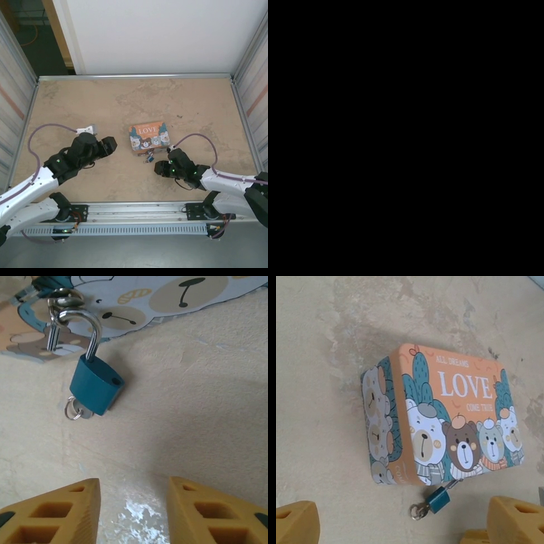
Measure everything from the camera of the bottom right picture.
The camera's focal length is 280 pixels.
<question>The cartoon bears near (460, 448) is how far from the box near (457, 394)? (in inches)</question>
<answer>2.2in</answer>
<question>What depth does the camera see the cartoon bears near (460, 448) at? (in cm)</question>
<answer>26.4cm</answer>
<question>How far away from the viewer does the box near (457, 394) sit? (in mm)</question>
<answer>281mm</answer>
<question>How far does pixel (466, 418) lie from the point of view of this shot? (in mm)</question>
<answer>281mm</answer>
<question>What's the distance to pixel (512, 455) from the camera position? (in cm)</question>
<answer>31.9cm</answer>
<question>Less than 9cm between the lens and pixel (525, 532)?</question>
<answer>Yes</answer>
